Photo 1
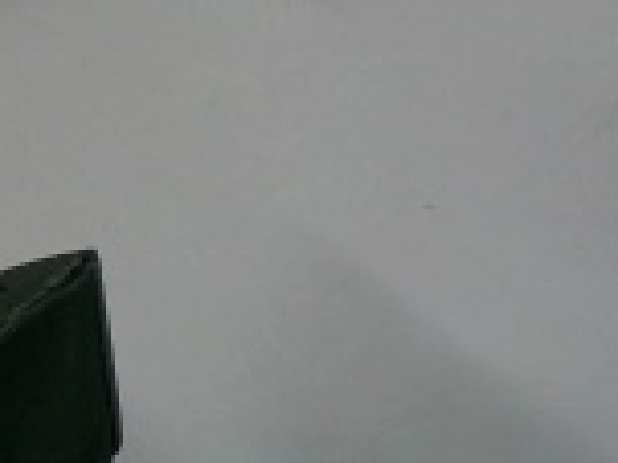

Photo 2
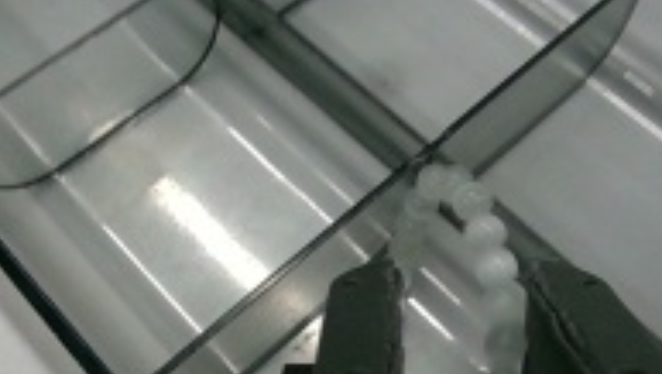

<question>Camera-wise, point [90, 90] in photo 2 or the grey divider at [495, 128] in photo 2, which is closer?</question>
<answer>Should be the grey divider at [495, 128] in photo 2.</answer>
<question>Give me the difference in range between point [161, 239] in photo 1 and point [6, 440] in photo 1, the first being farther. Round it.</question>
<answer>The gap is 0.07 meters.</answer>
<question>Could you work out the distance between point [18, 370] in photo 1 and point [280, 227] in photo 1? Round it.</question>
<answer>Somewhere around 0.07 meters.</answer>
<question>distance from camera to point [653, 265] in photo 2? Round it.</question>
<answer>It's roughly 0.14 meters from the lens.</answer>
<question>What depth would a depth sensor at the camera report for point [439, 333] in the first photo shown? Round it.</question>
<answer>About 0.12 meters from the camera.</answer>
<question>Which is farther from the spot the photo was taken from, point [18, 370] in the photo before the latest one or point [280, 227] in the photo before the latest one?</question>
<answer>I think point [280, 227] in the photo before the latest one.</answer>
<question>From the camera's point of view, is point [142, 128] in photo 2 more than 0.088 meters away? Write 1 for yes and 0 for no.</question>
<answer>1</answer>
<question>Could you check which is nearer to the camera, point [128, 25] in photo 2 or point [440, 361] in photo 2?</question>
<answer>Point [440, 361] in photo 2 is nearer the lens.</answer>
